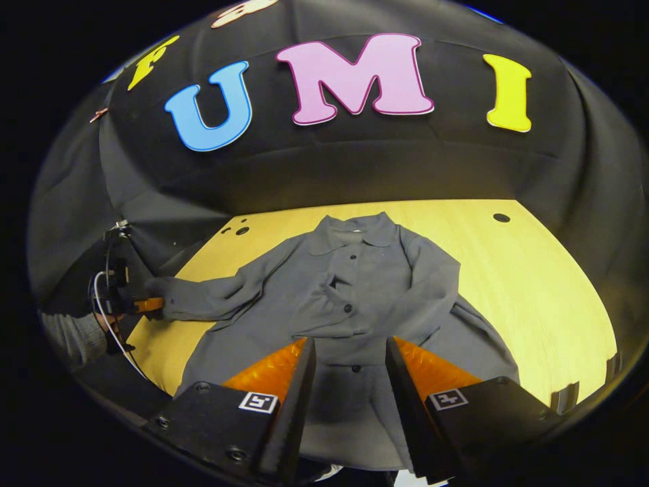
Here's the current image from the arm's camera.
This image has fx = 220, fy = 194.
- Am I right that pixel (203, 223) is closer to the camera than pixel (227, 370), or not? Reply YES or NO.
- NO
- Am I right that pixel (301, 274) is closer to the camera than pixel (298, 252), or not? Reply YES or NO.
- YES
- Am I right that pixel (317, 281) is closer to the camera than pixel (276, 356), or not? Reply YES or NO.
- NO
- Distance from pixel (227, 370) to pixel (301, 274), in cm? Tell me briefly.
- About 28.7 cm, straight-line.
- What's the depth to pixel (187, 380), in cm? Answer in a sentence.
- I'd say 25.0 cm.
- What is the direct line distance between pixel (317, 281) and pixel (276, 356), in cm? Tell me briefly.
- Roughly 22.8 cm in a straight line.
